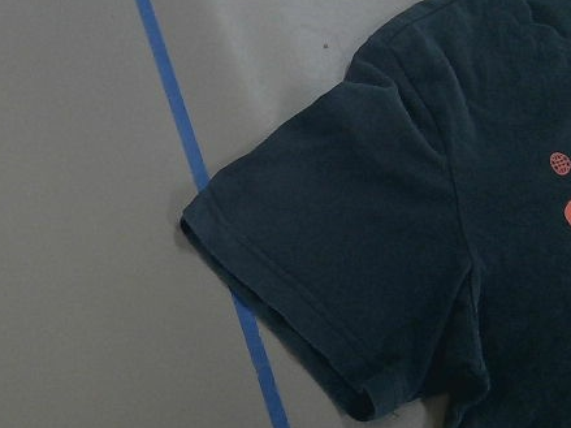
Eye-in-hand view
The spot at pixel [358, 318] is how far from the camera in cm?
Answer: Approx. 39.2cm
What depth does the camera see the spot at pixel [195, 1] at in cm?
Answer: Approx. 44.1cm
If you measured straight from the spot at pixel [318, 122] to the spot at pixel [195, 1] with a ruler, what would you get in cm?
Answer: Approx. 12.7cm
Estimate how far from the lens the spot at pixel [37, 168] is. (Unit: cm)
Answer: Approx. 37.4cm
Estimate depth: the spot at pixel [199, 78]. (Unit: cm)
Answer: Approx. 42.2cm
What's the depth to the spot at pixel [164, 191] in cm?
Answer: Approx. 39.0cm
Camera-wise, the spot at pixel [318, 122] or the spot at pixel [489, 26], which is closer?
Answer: The spot at pixel [318, 122]
